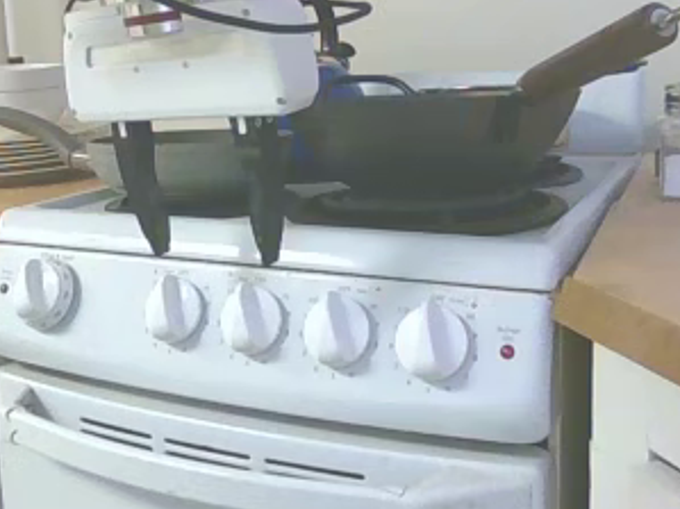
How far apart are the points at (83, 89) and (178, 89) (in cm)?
9.2
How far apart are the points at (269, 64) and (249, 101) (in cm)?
3.0
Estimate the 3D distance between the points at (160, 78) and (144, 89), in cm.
1.8
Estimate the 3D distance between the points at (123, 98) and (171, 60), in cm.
5.5
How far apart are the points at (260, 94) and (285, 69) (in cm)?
2.5
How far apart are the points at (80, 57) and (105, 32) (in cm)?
3.3
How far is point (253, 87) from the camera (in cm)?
54.3
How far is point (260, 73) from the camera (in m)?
0.54
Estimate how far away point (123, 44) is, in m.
0.60
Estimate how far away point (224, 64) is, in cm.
55.3
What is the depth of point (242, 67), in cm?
54.5
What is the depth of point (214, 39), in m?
0.56
